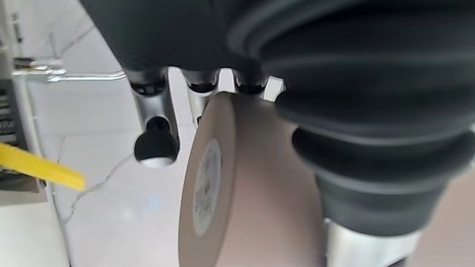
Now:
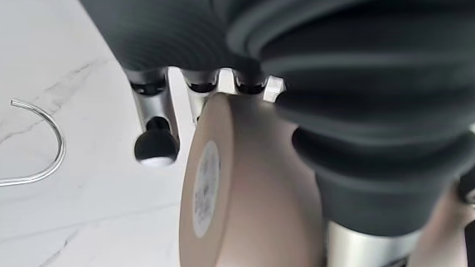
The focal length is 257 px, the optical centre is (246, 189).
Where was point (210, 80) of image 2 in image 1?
on the gripper
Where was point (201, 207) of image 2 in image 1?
moved
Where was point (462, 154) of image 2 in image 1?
on the gripper
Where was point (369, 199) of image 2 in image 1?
on the gripper
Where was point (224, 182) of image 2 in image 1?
moved
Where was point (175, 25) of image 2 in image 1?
on the gripper
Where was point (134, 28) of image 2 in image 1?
on the gripper
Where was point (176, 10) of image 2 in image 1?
on the gripper
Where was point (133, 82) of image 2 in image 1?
on the gripper
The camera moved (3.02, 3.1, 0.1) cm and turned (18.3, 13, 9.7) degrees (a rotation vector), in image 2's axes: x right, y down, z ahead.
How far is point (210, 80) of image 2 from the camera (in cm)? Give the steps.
In image 1: it moves with the camera, so can't triangulate
Estimated depth ≈ 12.1 cm
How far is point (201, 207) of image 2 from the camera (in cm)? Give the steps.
In image 1: it moved, so can't triangulate
Estimated depth ≈ 11.1 cm
